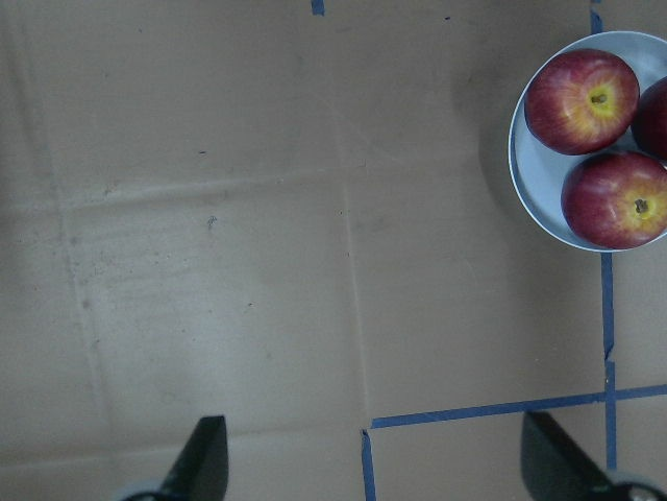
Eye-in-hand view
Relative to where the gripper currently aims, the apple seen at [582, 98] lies 16.5 cm right and 14.8 cm up.
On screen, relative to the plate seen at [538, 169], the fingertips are lower.
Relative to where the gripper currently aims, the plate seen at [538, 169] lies 16.1 cm right and 10.2 cm up.
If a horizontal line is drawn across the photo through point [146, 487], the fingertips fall above it.
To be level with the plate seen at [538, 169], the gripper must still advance 27.2 cm.
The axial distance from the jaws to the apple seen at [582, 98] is 20.8 cm.
